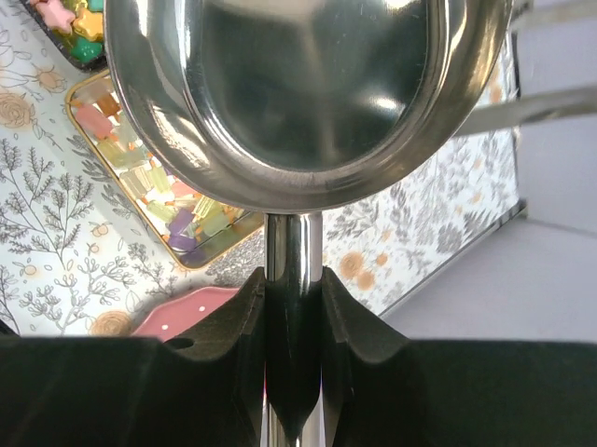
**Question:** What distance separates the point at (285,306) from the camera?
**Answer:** 11.5 centimeters from the camera.

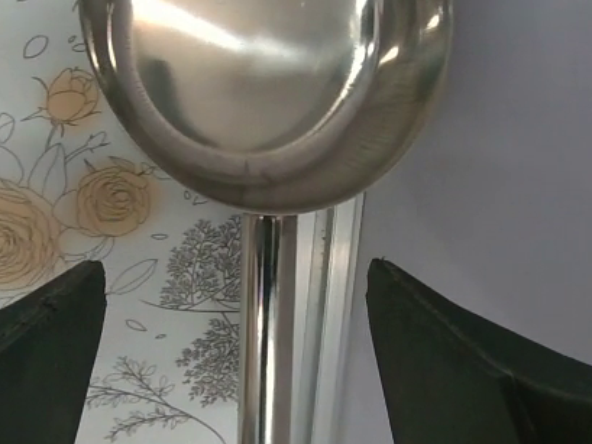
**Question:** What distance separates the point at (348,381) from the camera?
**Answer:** 27.1 centimeters from the camera.

